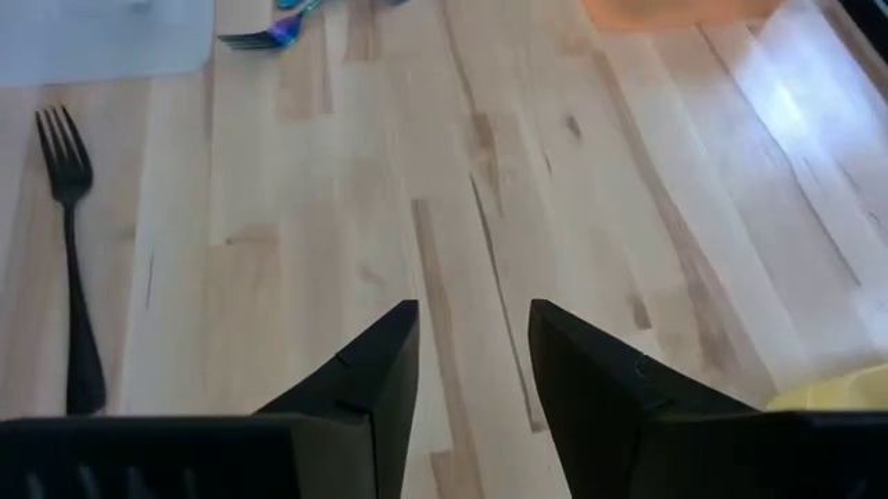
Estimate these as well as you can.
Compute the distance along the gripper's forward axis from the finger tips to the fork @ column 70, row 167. ~0.205 meters.
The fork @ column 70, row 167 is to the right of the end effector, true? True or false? False.
